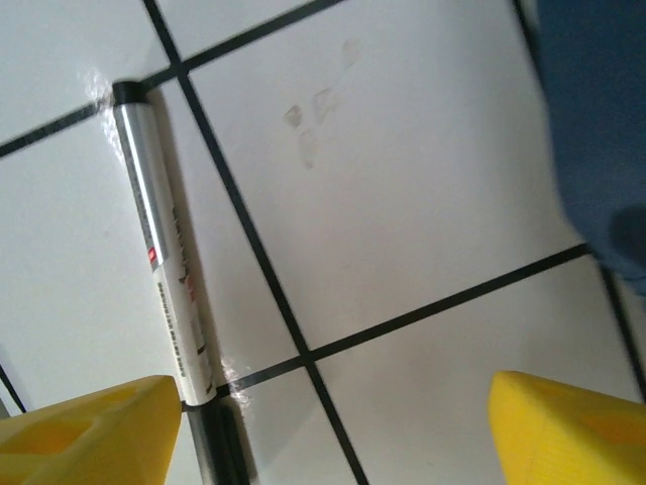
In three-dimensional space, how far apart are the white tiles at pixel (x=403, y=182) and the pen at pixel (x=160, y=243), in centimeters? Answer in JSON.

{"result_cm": 7.6}

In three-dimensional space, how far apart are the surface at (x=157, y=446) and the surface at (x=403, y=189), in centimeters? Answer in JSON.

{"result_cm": 9.3}

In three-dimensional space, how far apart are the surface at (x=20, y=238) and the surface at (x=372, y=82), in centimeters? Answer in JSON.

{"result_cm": 12.2}

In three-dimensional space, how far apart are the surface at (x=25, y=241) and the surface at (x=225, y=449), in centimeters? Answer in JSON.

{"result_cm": 9.4}

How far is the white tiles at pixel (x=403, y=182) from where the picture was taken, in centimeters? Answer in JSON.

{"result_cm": 12.3}

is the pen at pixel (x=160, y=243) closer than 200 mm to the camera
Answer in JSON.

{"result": true}

